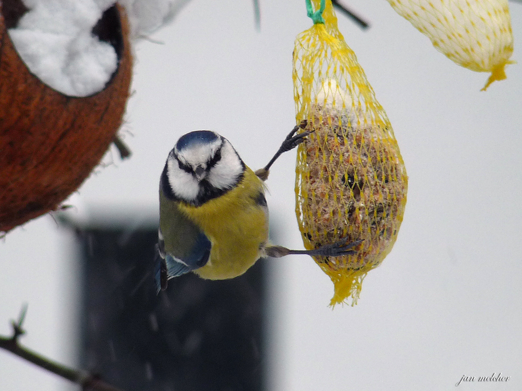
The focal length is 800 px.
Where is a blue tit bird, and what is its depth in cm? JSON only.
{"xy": [218, 211], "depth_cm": 37.0}
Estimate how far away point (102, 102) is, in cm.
30.6
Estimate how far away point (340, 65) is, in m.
0.35
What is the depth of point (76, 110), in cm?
29.8
